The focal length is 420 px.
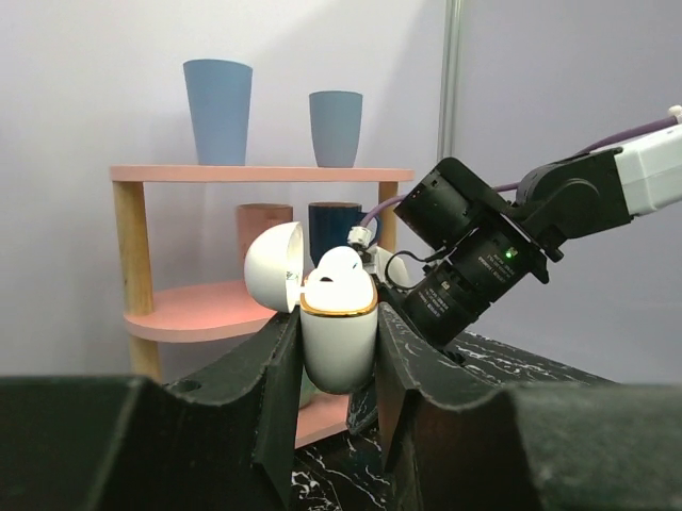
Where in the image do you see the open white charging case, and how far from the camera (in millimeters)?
[339, 339], 112 millimeters

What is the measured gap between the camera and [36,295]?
56.2 centimetres

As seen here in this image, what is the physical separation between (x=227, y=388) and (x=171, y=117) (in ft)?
2.141

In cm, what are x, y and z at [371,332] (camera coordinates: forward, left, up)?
(11.6, -0.8, -2.0)

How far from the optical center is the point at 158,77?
1.999ft

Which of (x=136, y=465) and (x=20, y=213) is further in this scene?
(x=20, y=213)

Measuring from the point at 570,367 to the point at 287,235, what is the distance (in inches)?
32.50

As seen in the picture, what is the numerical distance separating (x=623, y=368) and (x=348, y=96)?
70.5cm

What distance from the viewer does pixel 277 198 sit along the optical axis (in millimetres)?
768

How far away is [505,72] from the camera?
2.916 feet

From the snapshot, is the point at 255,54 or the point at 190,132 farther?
the point at 255,54

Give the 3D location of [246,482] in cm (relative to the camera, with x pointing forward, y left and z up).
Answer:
(6.5, 1.5, -3.5)

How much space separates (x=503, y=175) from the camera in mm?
921

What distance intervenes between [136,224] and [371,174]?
0.276 m

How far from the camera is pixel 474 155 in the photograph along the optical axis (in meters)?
0.971

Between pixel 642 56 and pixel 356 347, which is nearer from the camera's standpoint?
pixel 356 347

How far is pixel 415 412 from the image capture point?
0.065 meters

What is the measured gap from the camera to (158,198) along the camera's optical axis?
0.638 metres
